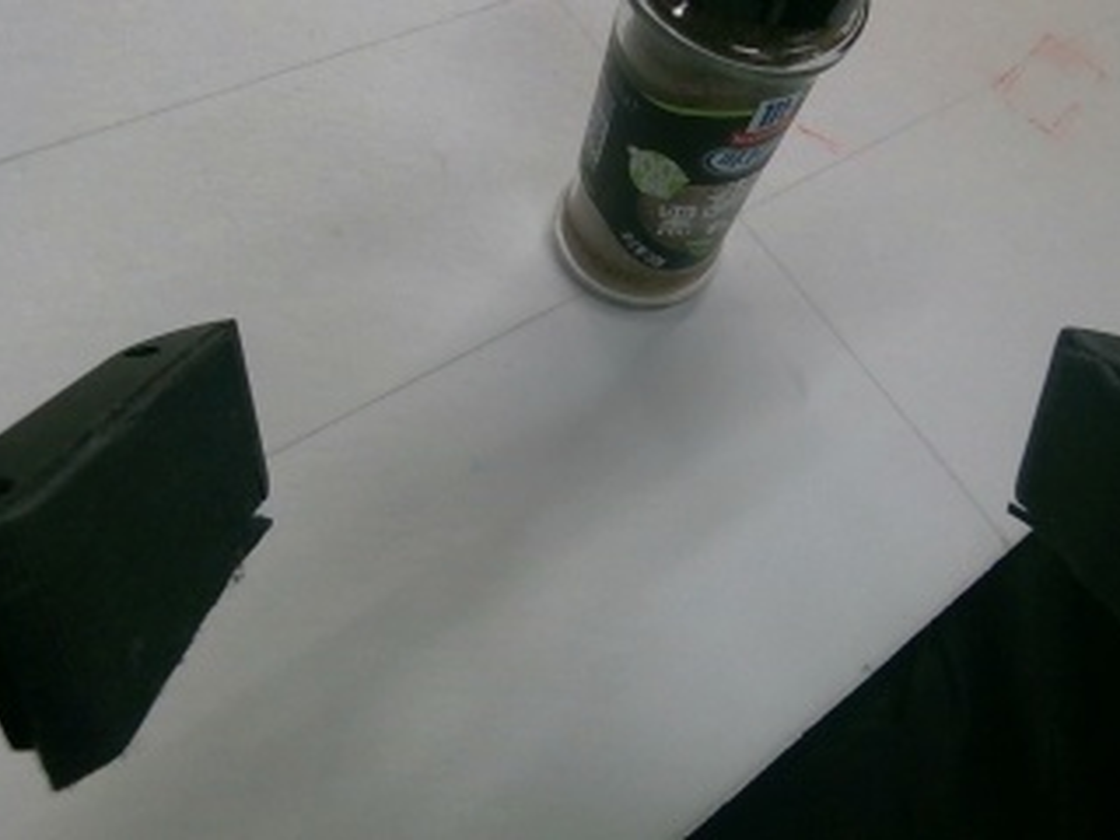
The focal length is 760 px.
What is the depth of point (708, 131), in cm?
13.1
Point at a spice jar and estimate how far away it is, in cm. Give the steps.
Location: (705, 145)
Endpoints: (603, 67), (764, 167)
Apparent size = √((764 − 603)² + (167 − 67)²) = 190 px
Real size ≈ 3.5 cm
Depth = focal length × real size / apparent size = 760 × 3.5 / 190 = 14.0 cm
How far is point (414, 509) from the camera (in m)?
0.156
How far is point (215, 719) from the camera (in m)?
0.134
